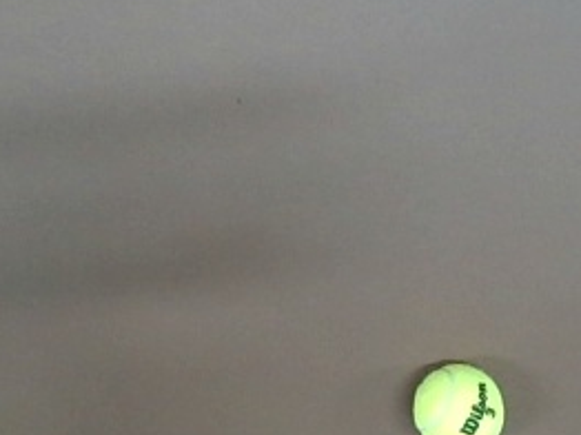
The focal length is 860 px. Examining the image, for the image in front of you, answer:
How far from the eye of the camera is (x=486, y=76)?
0.61m

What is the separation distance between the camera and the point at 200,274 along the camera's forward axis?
0.67 m

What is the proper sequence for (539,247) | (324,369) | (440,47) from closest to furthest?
1. (440,47)
2. (539,247)
3. (324,369)

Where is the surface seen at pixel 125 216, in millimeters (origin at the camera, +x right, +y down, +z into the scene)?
(-125, -1, 660)

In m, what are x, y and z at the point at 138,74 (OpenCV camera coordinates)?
(-0.109, -0.104, 0.627)

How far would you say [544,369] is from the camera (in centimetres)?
67.5

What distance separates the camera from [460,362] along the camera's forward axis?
67.8 cm

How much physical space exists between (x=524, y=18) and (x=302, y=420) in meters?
0.36

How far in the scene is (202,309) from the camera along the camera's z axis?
679 mm

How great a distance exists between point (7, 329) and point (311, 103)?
0.30 metres

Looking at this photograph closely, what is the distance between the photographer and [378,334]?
675 mm

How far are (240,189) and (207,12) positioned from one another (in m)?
0.13

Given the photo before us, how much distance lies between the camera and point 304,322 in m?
0.68

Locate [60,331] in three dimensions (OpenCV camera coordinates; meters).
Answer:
(-0.183, 0.091, 0.693)

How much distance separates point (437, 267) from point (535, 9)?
202 mm

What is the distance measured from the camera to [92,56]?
625 millimetres

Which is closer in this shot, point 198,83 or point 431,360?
point 198,83

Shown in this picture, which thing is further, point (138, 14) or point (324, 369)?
point (324, 369)

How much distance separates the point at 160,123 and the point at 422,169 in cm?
19.6

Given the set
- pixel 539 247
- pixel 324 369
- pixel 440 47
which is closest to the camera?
pixel 440 47

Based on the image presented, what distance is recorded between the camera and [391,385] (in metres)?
0.69

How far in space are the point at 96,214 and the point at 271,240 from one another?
135 millimetres

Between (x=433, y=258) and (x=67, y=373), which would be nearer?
(x=433, y=258)
